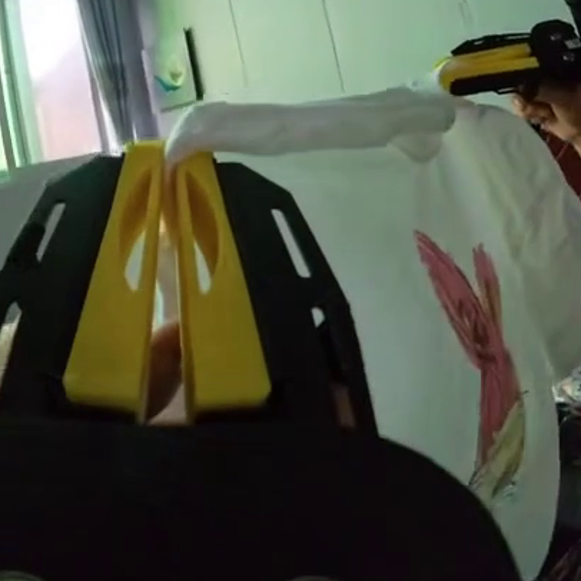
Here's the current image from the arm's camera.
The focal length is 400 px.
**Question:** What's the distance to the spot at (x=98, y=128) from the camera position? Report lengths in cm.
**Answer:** Approximately 251.0 cm.

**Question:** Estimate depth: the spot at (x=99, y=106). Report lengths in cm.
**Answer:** Around 245.0 cm.

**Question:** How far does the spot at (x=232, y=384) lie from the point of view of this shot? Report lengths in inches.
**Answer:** Depth: 2.8 in.

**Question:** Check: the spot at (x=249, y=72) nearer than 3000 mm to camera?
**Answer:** Yes

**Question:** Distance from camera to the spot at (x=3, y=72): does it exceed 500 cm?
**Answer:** No

